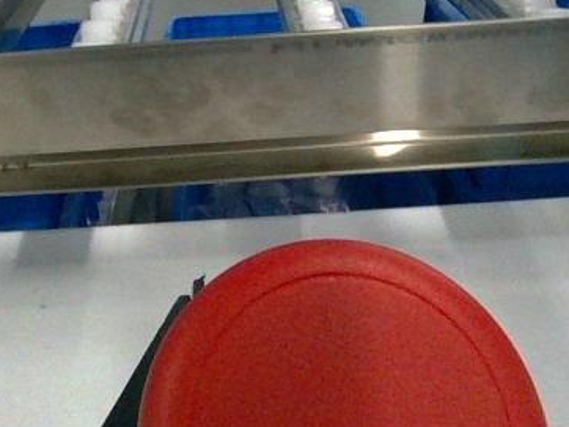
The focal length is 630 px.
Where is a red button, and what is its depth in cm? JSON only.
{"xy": [345, 408], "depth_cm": 6.3}
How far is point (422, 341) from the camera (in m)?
0.065
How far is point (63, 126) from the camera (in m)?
0.369
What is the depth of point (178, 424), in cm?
6.3
